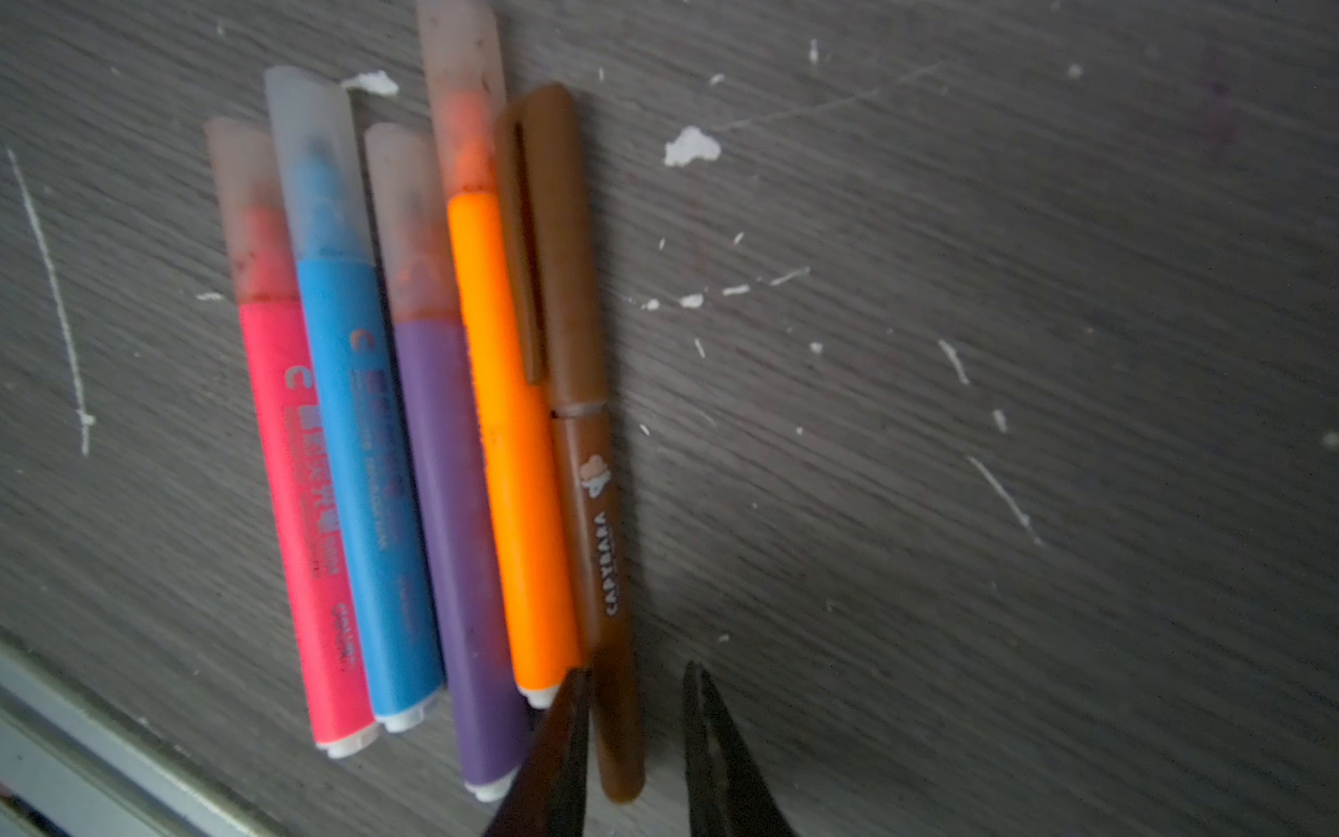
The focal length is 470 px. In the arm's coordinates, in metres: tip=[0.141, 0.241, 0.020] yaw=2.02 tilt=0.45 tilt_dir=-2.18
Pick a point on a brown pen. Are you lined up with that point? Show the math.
Brown pen: at (541, 169)
Where the gripper would land: (643, 673)
Offset right in the picture: about -0.017 m
Offset up in the picture: about 0.095 m
Picture right, in the arm's axes = (cos(yaw), sin(yaw)) = (cos(2.02), sin(2.02)) = (-0.434, 0.901)
Picture up, in the arm's axes = (-sin(yaw), cos(yaw)) = (-0.901, -0.434)
Move = offset right * picture right + offset up * picture up = -0.017 * (-0.434, 0.901) + 0.095 * (-0.901, -0.434) = (-0.078, -0.057) m
Goal = tip + move = (0.141, 0.241) + (-0.078, -0.057) = (0.063, 0.184) m
Distance to move = sqrt((-0.078)^2 + (-0.057)^2) = 0.097 m
Lined up (within 0.02 m)? 0.097 >= 0.02, so no
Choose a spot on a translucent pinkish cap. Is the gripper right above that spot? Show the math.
Translucent pinkish cap: at (402, 158)
Where the gripper would land: (643, 673)
Offset right in the picture: about -0.047 m
Offset up in the picture: about 0.099 m
Picture right, in the arm's axes = (cos(yaw), sin(yaw)) = (cos(2.02), sin(2.02)) = (-0.434, 0.901)
Picture up, in the arm's axes = (-sin(yaw), cos(yaw)) = (-0.901, -0.434)
Move = offset right * picture right + offset up * picture up = -0.047 * (-0.434, 0.901) + 0.099 * (-0.901, -0.434) = (-0.069, -0.085) m
Goal = tip + move = (0.141, 0.241) + (-0.069, -0.085) = (0.072, 0.156) m
Distance to move = sqrt((-0.069)^2 + (-0.085)^2) = 0.109 m
Lined up (within 0.02 m)? 0.109 >= 0.02, so no
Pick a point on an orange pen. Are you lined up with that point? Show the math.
Orange pen: at (490, 315)
Where the gripper would land: (643, 673)
Offset right in the picture: about -0.028 m
Offset up in the picture: about 0.070 m
Picture right, in the arm's axes = (cos(yaw), sin(yaw)) = (cos(2.02), sin(2.02)) = (-0.434, 0.901)
Picture up, in the arm's axes = (-sin(yaw), cos(yaw)) = (-0.901, -0.434)
Move = offset right * picture right + offset up * picture up = -0.028 * (-0.434, 0.901) + 0.070 * (-0.901, -0.434) = (-0.051, -0.056) m
Goal = tip + move = (0.141, 0.241) + (-0.051, -0.056) = (0.090, 0.185) m
Distance to move = sqrt((-0.051)^2 + (-0.056)^2) = 0.076 m
Lined up (within 0.02 m)? 0.076 >= 0.02, so no
